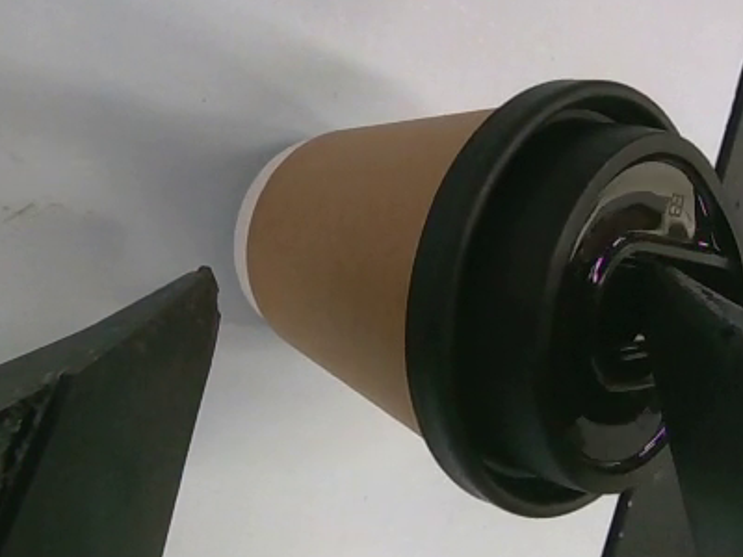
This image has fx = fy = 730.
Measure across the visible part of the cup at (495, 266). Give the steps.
True span ≈ 8.2 cm
Endpoints: (381, 405), (639, 93)
Apparent span = √((639 − 381)² + (405 − 93)²) = 405 px
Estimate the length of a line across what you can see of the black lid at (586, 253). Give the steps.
True span ≈ 8.6 cm
Endpoints: (457, 480), (664, 117)
Apparent span = √((664 − 457)² + (480 − 117)²) = 418 px
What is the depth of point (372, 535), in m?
0.245
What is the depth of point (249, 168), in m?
0.209
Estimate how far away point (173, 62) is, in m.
0.194
